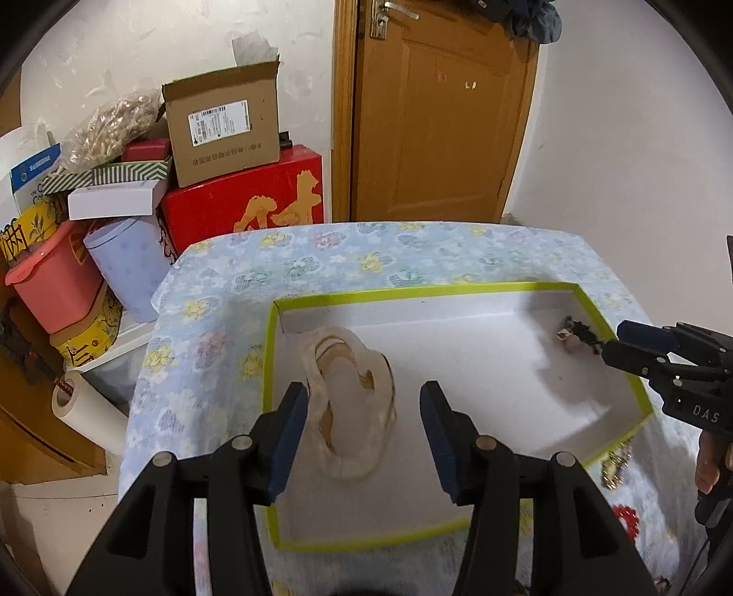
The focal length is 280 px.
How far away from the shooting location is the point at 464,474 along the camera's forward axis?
66mm

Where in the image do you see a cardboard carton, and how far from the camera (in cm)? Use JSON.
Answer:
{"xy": [225, 129], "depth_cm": 44.9}

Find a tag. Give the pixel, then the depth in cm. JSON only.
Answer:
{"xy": [580, 337], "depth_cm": 19.6}

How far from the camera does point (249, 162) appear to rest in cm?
53.1

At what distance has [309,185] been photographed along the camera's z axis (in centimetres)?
64.4

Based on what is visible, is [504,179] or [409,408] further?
[504,179]

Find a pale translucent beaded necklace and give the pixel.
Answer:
[353, 399]

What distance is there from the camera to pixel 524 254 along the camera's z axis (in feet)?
1.00

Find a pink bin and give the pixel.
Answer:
(55,284)

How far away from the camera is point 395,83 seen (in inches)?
24.31

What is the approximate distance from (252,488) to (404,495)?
10.2 centimetres

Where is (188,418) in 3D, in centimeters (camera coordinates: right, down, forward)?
(-11.7, 6.9, 15.4)

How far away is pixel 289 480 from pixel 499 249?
320mm

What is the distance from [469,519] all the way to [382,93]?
91.3cm

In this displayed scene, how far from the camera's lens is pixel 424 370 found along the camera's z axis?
0.19 meters

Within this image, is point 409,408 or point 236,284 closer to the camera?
point 409,408

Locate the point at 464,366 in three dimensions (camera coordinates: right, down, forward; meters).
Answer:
(0.074, 0.037, 0.192)

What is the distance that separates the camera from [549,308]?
0.772ft

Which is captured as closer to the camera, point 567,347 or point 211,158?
point 567,347

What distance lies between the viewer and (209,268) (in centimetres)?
25.9

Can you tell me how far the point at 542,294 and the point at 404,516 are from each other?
0.22m

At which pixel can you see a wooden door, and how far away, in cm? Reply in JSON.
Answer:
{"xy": [440, 110], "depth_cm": 73.9}
